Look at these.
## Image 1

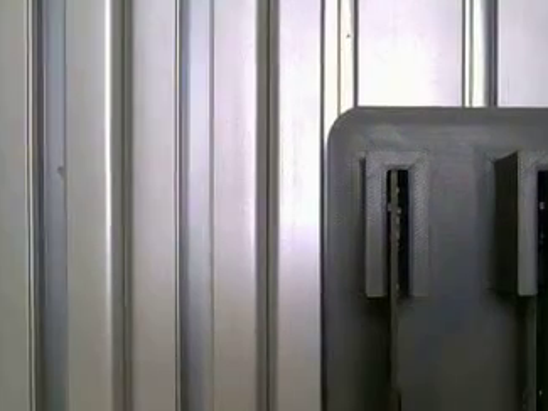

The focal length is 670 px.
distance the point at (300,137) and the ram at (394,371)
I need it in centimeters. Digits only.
7.2
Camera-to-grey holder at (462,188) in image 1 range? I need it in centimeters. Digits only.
17.6
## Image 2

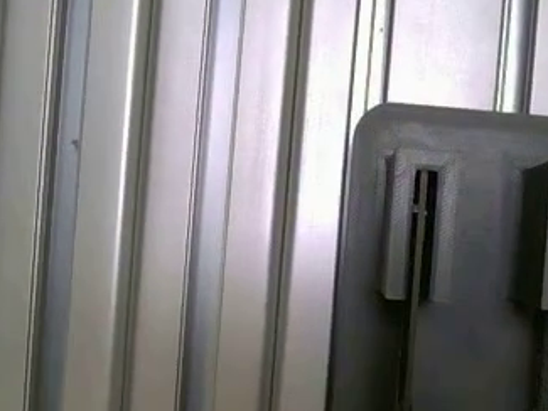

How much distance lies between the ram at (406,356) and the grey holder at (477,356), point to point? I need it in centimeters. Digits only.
2.5
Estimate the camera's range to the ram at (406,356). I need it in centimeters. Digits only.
15.6
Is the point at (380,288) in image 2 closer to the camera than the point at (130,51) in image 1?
Yep
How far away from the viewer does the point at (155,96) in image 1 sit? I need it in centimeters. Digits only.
19.6
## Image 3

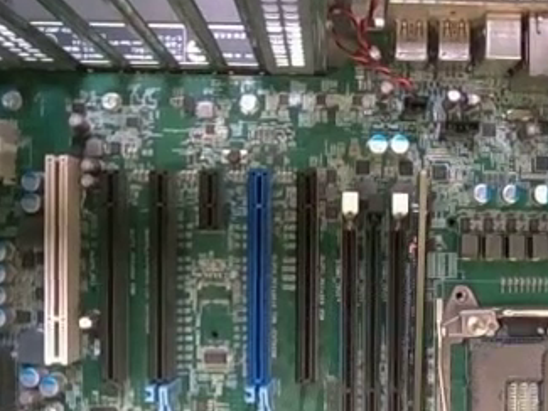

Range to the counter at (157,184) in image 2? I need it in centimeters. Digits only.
18.8
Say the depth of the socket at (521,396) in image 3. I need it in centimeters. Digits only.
27.6
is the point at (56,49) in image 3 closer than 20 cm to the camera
Nope
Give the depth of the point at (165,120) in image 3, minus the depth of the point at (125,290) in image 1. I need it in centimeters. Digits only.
10.5
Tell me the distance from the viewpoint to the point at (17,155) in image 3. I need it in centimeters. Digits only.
30.2
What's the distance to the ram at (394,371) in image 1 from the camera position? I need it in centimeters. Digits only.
15.4
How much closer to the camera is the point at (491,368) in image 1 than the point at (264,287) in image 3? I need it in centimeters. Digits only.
11.4
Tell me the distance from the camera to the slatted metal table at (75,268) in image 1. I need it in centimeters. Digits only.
19.4
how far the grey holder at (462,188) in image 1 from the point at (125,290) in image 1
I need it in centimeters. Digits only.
9.9
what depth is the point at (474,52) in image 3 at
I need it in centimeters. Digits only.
27.9
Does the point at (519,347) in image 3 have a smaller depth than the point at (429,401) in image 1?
Nope
